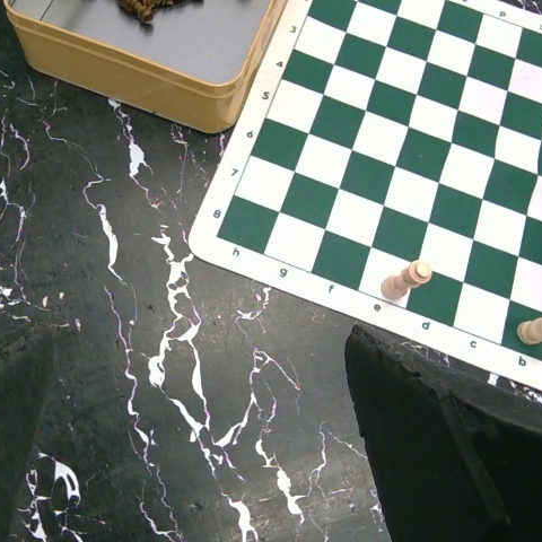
Does the small round-headed tan pawn at pixel [416, 276] appear on the right-hand side relative to the gripper?
A) No
B) Yes

B

How far does the TCP still need to travel forward to reach the level of the small round-headed tan pawn at pixel [416, 276]?
A) 4.3cm
B) 7.2cm
C) 12.1cm
D) 2.5cm

C

In image terms, is the board at pixel [442, 141] left of the end effector?
A) No
B) Yes

A

Estimate the distance between the camera and the board at pixel [442, 141].
A) 13.3cm
B) 22.9cm
C) 68.1cm
D) 39.5cm

D

